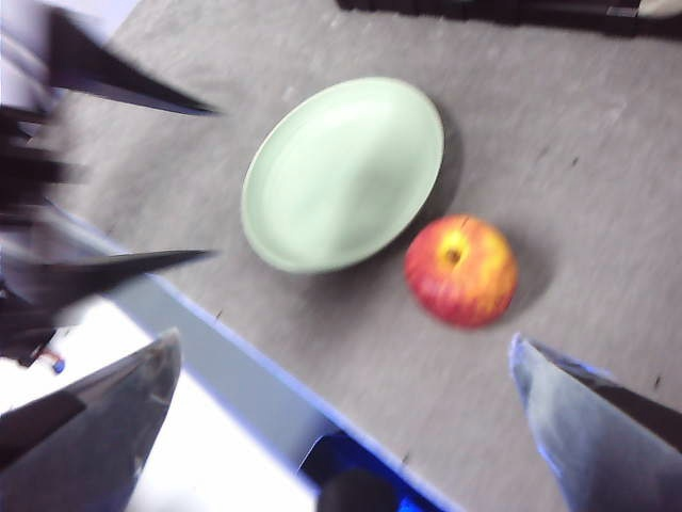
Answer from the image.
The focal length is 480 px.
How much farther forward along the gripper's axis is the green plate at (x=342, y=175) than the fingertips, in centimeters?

34.2

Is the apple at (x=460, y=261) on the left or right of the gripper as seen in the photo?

right

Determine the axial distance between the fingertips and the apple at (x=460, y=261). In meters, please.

0.165

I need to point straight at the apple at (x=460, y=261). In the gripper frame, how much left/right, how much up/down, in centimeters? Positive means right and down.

[7.1, 4.2]

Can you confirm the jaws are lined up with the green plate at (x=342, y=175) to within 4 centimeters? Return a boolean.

True

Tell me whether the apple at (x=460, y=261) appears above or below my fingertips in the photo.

Above

